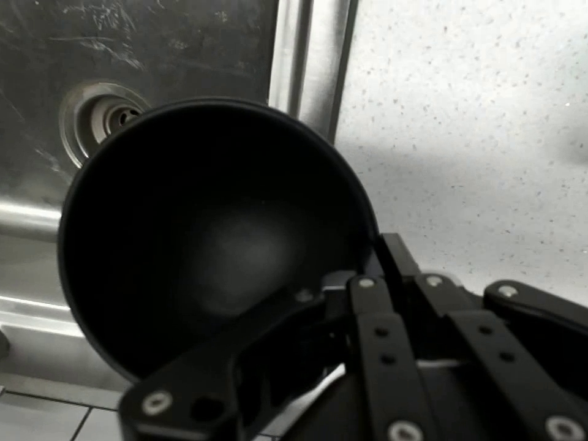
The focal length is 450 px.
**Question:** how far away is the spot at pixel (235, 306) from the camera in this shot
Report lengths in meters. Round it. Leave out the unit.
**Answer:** 0.22

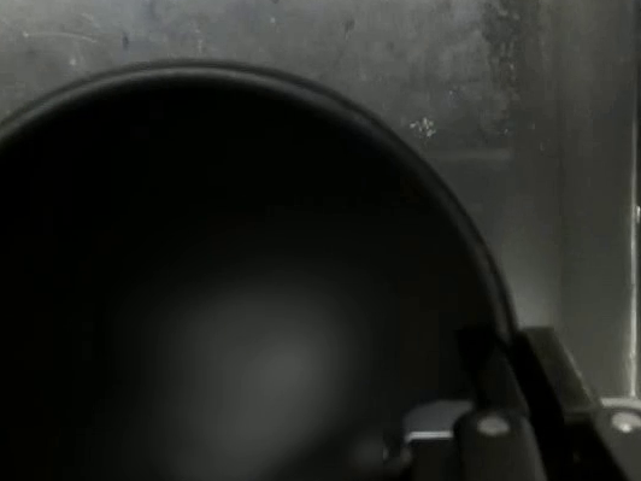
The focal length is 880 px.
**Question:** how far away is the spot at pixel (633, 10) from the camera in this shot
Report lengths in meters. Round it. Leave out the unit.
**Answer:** 0.27

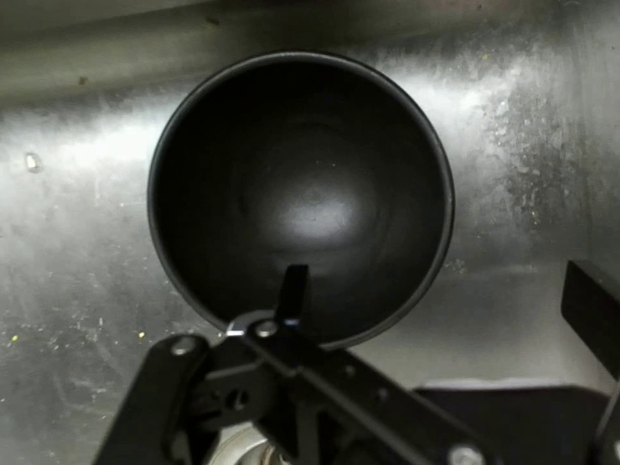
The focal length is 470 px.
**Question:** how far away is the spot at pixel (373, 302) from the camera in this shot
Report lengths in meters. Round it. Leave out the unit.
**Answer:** 0.20

